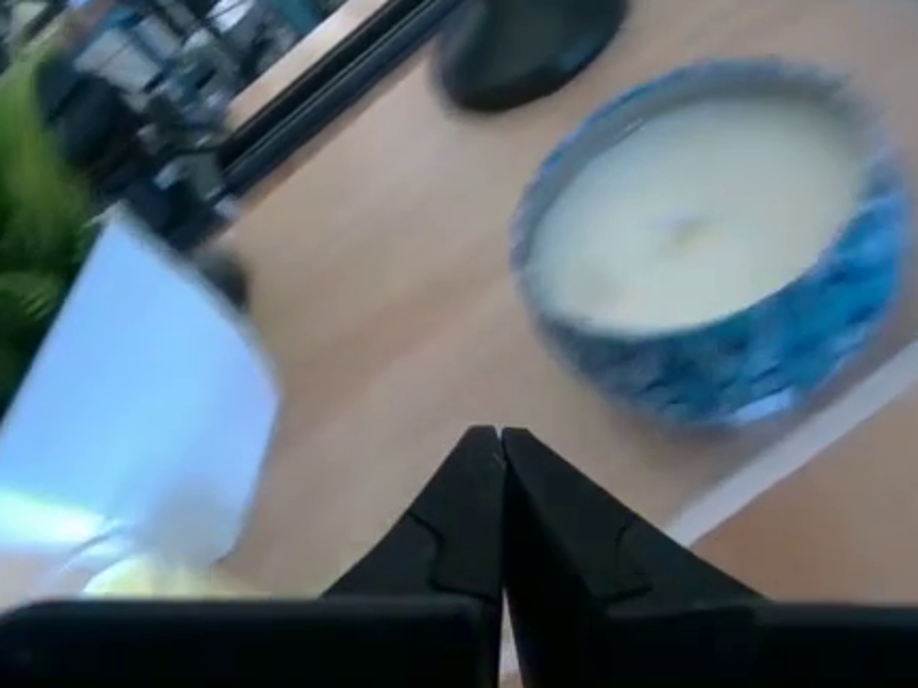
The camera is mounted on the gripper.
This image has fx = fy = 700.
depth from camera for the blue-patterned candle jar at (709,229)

Close to 11.0 centimeters.

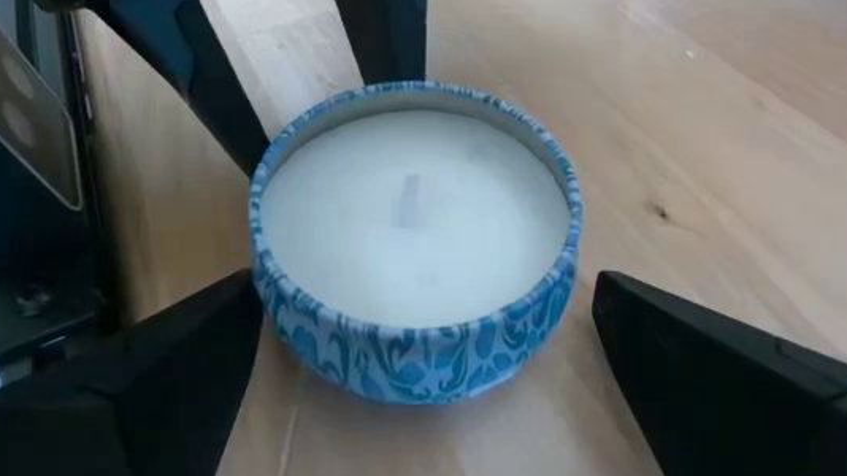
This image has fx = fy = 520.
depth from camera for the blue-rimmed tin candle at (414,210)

Close to 9.6 centimeters.

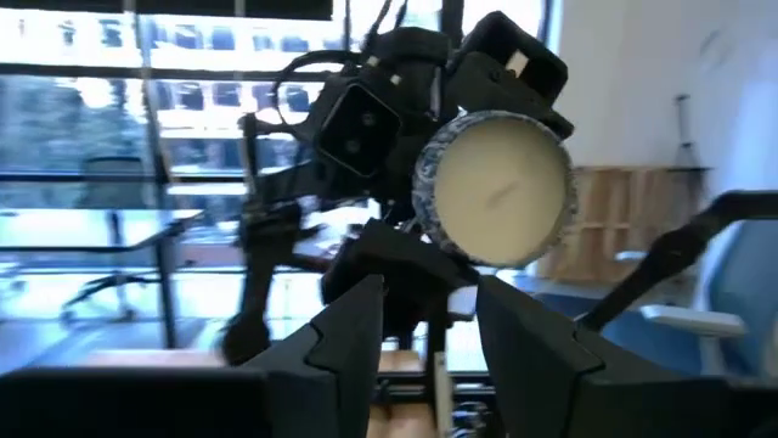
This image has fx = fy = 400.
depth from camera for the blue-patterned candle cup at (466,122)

Close to 15.1 centimeters.

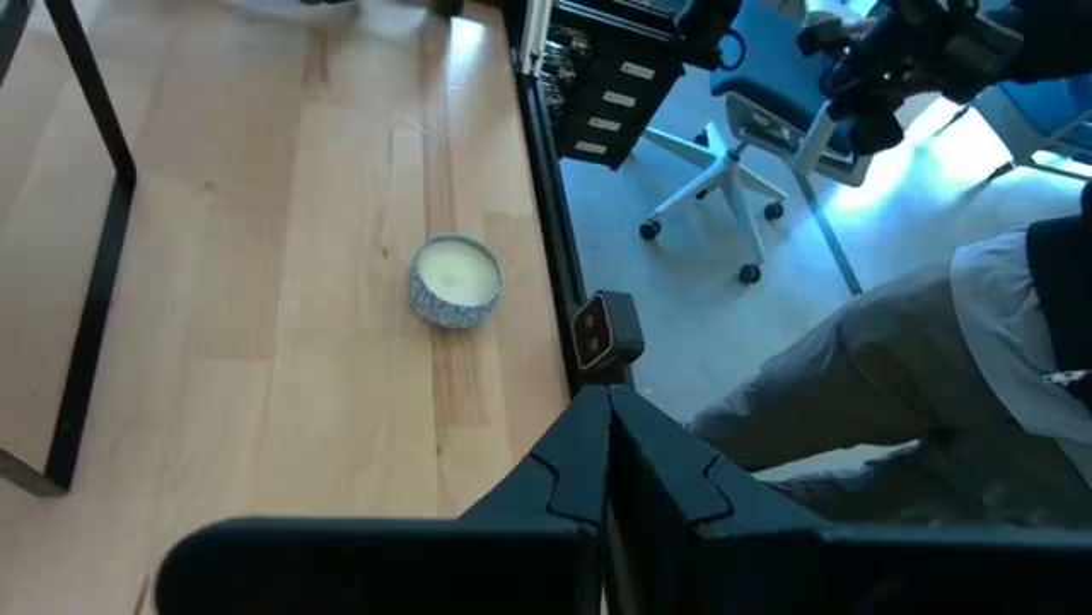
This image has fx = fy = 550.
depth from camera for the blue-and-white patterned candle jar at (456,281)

Close to 36.3 centimeters.

